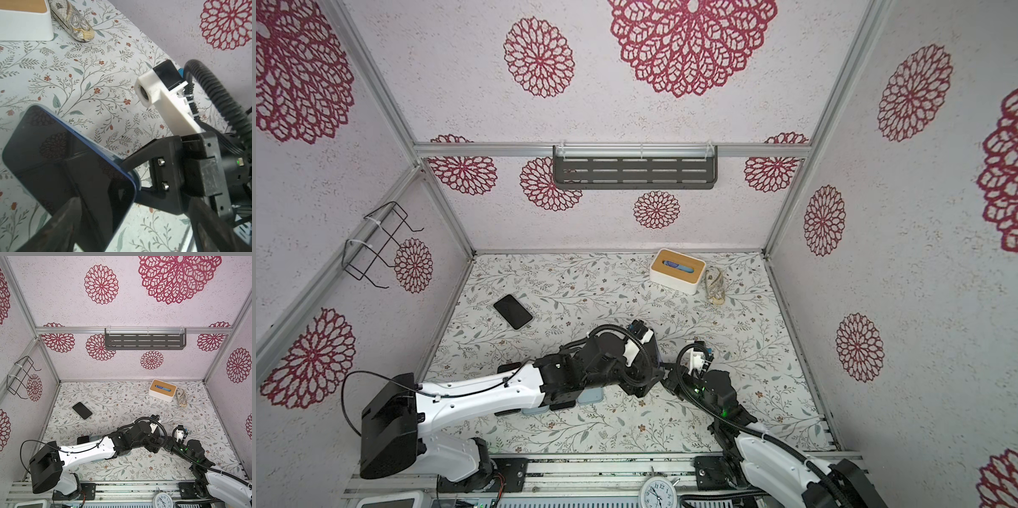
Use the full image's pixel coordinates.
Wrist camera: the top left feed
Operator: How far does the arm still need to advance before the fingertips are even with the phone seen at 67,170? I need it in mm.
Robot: ~42 mm
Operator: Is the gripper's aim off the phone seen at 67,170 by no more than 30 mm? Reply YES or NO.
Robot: NO
